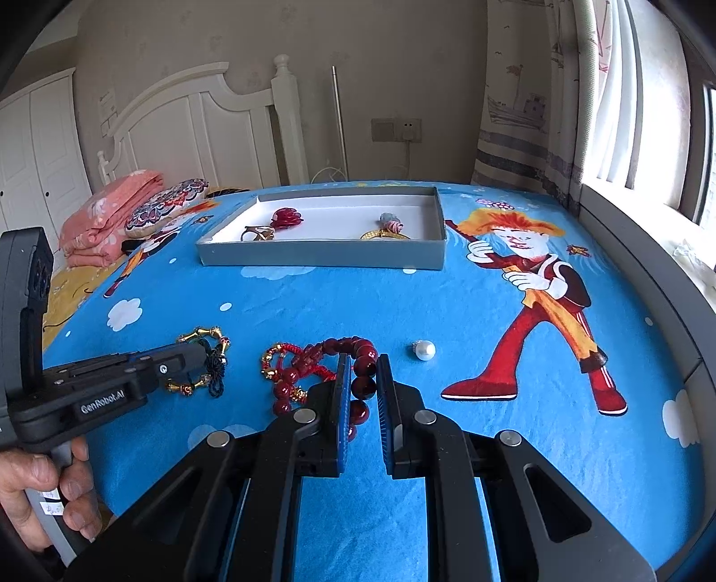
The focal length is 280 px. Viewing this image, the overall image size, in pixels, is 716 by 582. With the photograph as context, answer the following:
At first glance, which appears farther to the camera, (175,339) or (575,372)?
(175,339)

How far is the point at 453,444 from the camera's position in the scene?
6.3 centimetres

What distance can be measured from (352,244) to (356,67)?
0.89 meters

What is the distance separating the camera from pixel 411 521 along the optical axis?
104 millimetres

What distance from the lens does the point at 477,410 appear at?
0.491 ft

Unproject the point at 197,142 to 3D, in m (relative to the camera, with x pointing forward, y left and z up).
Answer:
(0.949, 0.739, 0.695)

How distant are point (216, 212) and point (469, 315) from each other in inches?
19.06

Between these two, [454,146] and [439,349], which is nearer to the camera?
[439,349]

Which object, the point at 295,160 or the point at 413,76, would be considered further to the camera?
the point at 295,160

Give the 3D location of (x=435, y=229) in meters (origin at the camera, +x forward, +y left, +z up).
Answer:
(0.319, -0.091, 0.080)

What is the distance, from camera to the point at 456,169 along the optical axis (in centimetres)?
89.1

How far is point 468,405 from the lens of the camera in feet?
0.50

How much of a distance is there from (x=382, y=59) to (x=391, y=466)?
3.505 feet

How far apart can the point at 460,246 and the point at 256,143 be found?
998mm

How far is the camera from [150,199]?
819mm

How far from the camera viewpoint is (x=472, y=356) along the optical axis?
182mm

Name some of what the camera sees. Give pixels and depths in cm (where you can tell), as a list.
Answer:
- grey window ledge (649,269)
- grey tray (322,258): 27.9 cm
- dark red bead bracelet (347,345)
- loose pearl (424,350): 17.9 cm

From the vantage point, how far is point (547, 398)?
5.71 inches
